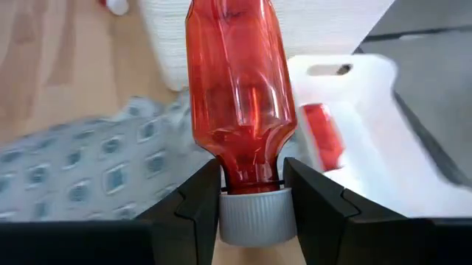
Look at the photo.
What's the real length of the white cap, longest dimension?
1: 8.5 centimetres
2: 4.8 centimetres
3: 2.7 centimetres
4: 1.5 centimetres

3: 2.7 centimetres

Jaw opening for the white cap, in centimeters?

1.8 centimetres.

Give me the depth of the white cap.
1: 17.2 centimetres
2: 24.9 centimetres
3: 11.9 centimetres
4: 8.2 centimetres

4: 8.2 centimetres

